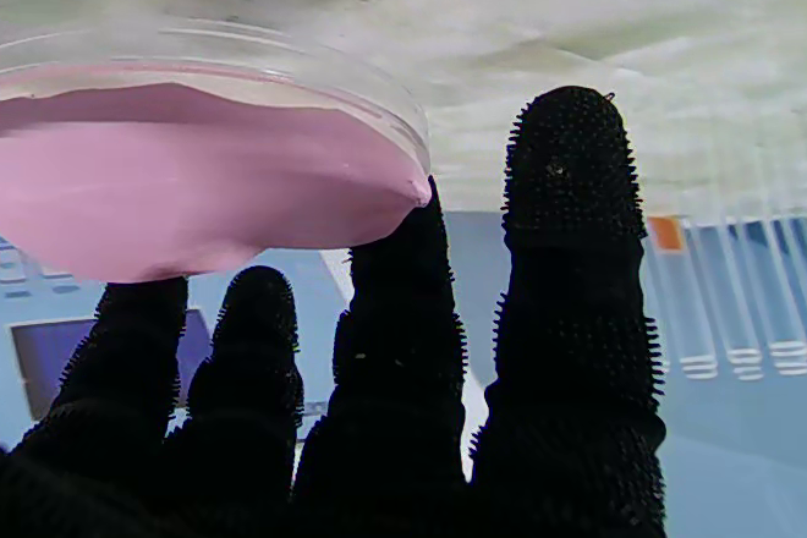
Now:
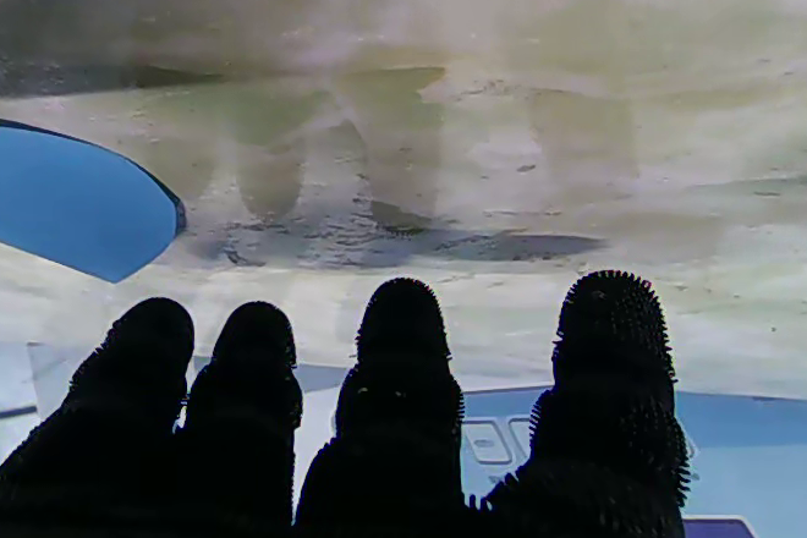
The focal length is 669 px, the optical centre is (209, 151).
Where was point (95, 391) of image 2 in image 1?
on the gripper
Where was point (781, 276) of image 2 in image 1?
out of view
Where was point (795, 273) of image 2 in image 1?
out of view
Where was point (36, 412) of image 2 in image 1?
out of view
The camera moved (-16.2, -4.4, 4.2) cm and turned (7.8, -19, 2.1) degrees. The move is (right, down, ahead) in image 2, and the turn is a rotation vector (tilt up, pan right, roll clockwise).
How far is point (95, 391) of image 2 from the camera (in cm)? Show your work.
Same point in image 1: it moves with the camera, so can't triangulate
Depth by eye ≈ 11.4 cm
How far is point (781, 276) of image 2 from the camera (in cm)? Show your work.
Same point in image 1: out of view, so can't triangulate
Depth by eye ≈ 15.1 cm
